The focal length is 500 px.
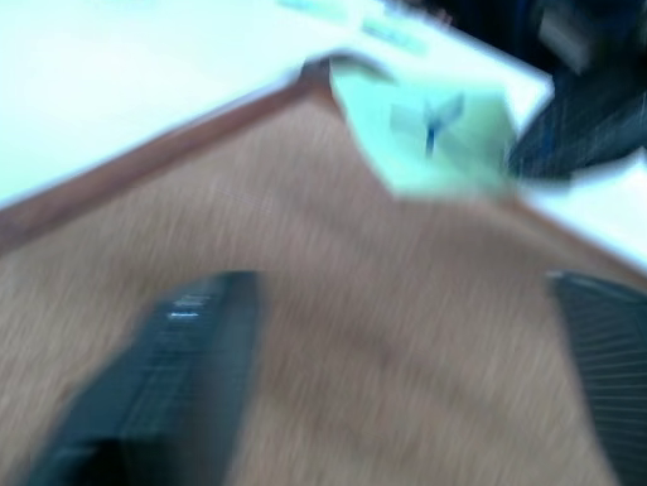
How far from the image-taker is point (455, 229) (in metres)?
0.282

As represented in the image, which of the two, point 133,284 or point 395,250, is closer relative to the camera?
point 133,284

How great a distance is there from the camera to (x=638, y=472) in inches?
2.68

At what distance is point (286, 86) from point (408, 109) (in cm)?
21.2

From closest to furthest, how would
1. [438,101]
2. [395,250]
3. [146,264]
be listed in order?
[438,101], [146,264], [395,250]

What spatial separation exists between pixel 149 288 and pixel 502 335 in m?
0.153

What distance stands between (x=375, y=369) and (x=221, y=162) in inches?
5.38

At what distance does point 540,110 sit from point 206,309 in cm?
12.7

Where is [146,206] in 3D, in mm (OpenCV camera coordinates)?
(-76, -16, 220)

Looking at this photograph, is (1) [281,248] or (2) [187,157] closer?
(1) [281,248]

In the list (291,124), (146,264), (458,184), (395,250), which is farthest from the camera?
(291,124)

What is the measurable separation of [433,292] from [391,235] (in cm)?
4.0

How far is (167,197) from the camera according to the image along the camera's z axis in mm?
228

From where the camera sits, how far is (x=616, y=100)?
0.484 feet

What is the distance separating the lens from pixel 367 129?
0.158 m

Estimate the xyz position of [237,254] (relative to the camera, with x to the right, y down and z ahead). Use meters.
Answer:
(-0.036, 0.005, 0.214)

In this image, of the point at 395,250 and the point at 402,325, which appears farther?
the point at 395,250

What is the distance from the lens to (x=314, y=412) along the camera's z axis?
0.550ft

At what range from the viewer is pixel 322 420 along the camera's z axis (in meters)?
0.166

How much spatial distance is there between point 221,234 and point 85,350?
0.252 feet

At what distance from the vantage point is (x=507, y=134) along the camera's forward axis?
16.1 cm

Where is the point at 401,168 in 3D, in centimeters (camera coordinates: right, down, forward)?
(2.4, -2.2, 15.0)

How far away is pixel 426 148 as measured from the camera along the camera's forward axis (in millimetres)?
157
